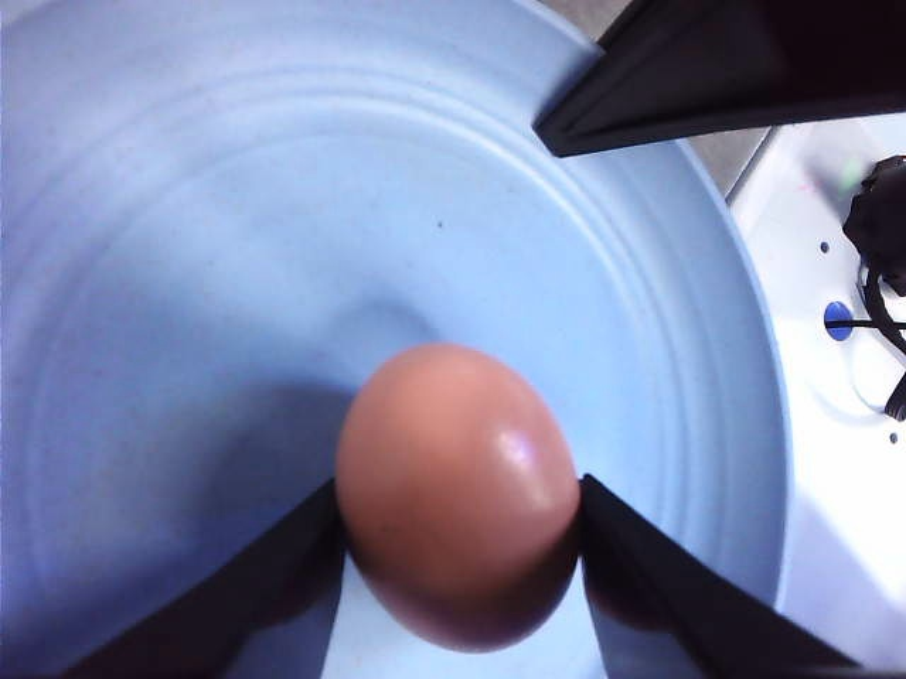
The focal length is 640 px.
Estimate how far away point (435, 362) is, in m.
0.16
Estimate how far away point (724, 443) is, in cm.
18.0
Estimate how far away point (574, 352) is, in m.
0.18
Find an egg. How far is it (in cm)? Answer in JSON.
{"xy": [459, 497], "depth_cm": 13.9}
